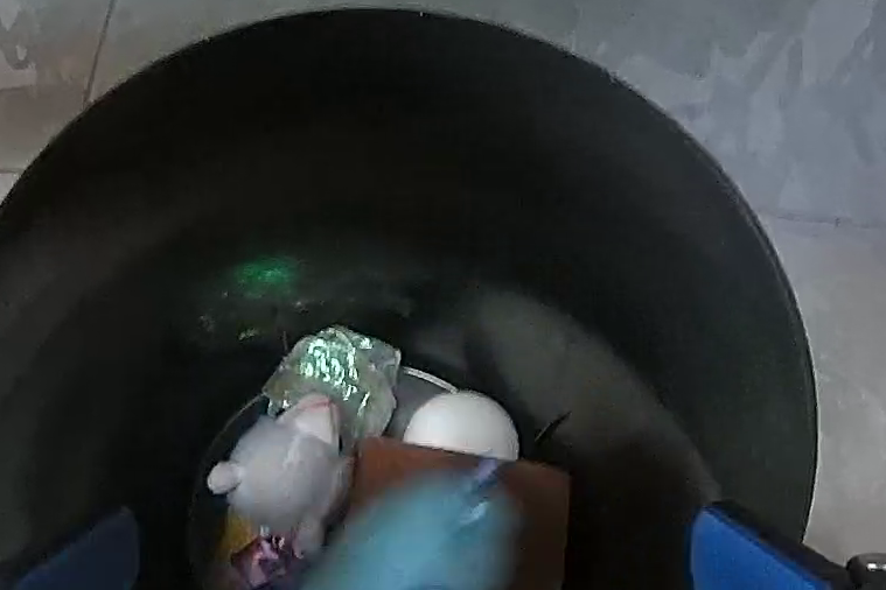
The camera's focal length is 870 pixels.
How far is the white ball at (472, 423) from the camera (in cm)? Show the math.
True size ~ 5.1 cm
Endpoints: (414, 412), (517, 432)
Size in pixels = sqrt((517 - 414)**2 + (432 - 412)**2) = 105 px
Depth = focal length * true size / size in pixels = 870 * 5.1 / 105 = 42.3 cm
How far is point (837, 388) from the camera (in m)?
0.50
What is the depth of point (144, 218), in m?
0.26
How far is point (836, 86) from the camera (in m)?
0.60
